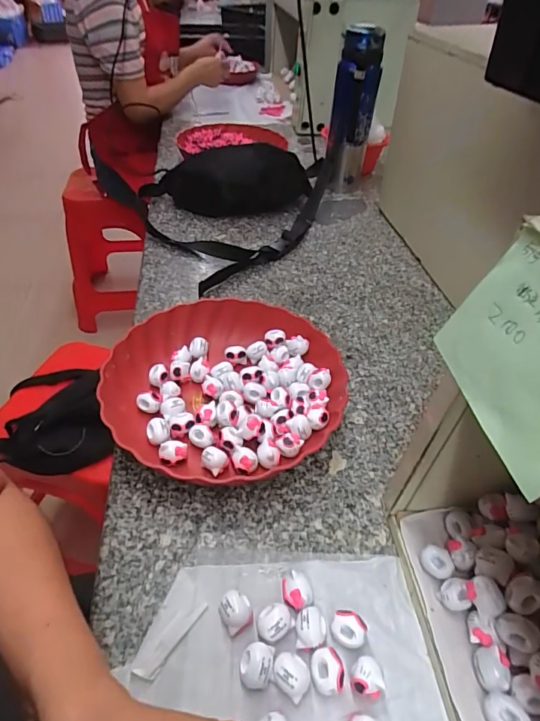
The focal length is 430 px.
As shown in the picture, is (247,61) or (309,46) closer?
(309,46)

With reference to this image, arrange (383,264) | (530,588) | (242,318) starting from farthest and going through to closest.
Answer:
(383,264) → (242,318) → (530,588)

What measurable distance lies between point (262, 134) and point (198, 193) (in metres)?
0.358

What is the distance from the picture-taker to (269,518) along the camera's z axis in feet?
1.241

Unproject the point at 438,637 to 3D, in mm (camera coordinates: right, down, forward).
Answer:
(120, 197, 304)

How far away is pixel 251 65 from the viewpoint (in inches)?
60.78

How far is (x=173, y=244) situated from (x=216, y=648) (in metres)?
0.592

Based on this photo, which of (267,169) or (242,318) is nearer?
(242,318)

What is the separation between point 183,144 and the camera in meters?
1.012

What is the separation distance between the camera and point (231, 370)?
47.9 centimetres

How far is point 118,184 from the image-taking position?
4.690ft

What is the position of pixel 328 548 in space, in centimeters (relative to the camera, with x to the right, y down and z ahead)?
(5.0, 16.0, 36.2)

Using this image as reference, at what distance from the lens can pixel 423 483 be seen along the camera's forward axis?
13.12 inches

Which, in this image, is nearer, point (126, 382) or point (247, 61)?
point (126, 382)

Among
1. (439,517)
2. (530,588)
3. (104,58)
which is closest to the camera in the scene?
(530,588)

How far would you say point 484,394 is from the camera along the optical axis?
20.1 cm

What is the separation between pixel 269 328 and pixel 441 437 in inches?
10.77

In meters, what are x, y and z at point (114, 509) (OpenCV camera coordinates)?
(-0.138, 0.132, 0.378)

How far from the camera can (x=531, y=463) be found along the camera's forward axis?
172mm

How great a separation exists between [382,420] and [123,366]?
0.289 metres

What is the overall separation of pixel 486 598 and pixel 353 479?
14.4 centimetres

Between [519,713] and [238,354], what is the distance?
0.377 m

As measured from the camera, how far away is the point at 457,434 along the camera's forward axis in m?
0.284
